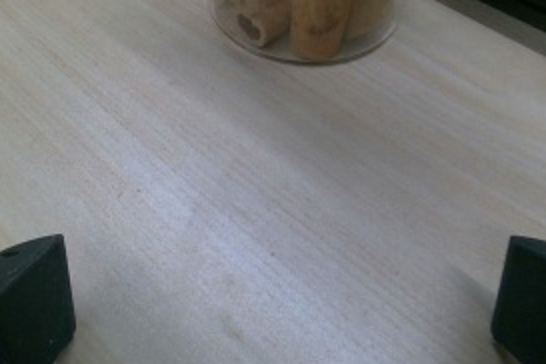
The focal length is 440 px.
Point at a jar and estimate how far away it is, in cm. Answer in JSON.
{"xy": [301, 23], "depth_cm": 12.1}
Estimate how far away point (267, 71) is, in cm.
13.2
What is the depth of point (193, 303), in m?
0.099
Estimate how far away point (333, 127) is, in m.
0.122
